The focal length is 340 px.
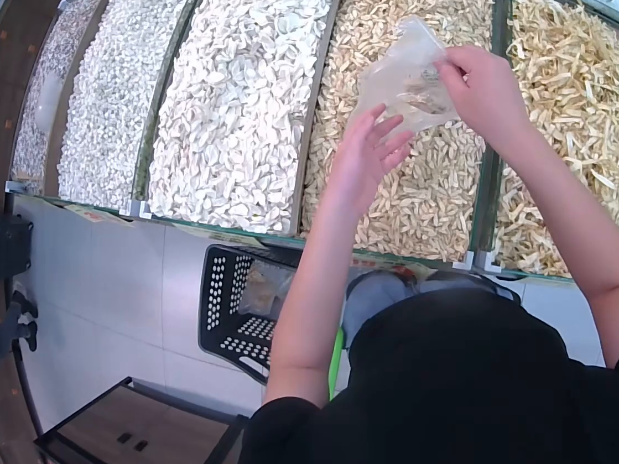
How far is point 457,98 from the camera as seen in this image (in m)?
0.323

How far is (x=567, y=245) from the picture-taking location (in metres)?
0.300

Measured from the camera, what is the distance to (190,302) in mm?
1627

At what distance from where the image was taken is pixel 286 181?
0.663 metres

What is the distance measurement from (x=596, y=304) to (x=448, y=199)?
0.375m

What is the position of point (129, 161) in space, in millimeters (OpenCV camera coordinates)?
(-460, -172, 761)

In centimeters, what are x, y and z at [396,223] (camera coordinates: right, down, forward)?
(16.6, -1.6, 64.0)

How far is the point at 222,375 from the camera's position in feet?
4.931

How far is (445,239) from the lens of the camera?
64.9cm

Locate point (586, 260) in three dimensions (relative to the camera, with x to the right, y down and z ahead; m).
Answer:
(0.302, 0.031, 0.285)

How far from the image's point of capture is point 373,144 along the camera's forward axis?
480 mm

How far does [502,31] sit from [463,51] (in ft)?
1.808

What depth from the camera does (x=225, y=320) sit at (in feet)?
4.008

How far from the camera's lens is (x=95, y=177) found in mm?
772

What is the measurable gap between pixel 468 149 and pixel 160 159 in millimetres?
669
